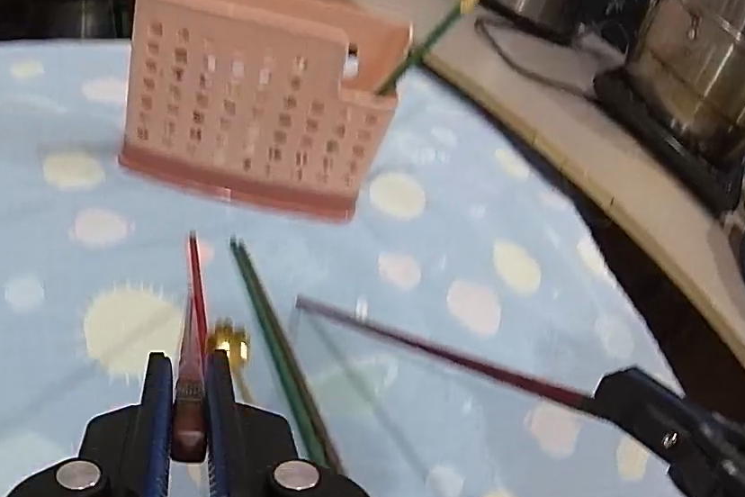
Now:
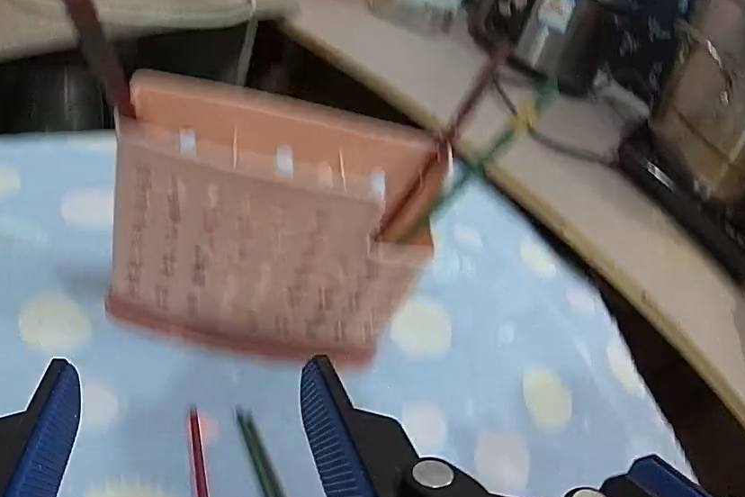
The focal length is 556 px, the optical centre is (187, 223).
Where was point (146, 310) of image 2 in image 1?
[152, 154]
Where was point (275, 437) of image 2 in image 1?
[264, 262]
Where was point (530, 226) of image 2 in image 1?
[505, 137]
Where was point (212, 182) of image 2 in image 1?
[211, 28]
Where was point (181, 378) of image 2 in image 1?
[181, 212]
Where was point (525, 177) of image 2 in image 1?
[501, 96]
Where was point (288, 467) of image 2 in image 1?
[275, 286]
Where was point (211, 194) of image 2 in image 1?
[210, 39]
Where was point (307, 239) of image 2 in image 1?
[288, 79]
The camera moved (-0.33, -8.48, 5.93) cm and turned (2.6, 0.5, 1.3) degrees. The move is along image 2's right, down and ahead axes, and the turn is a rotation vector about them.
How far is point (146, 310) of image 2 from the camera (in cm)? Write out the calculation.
Match in image 1: (152, 154)
Lens distortion: small
With the camera's turn undone = (152, 154) rotated by (-2.6, -0.5, -1.3) degrees = (146, 180)
Parallax in y = 180 - 310 = -130 px
Pixels from centre = 180 - 223 = -43 px
Depth = (focal length * move down - pixels from centre * move ahead) / parallax = (556 * (-8.48) - (-43) * 5.93) / (-130) = (-4714.88 - (-254.99)) / (-130) = -4459.89 / (-130) = 34.3 cm
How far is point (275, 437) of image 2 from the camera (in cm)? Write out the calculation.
Match in image 1: (264, 262)
Lens distortion: too large to triangulate
Depth ~ 30.7 cm
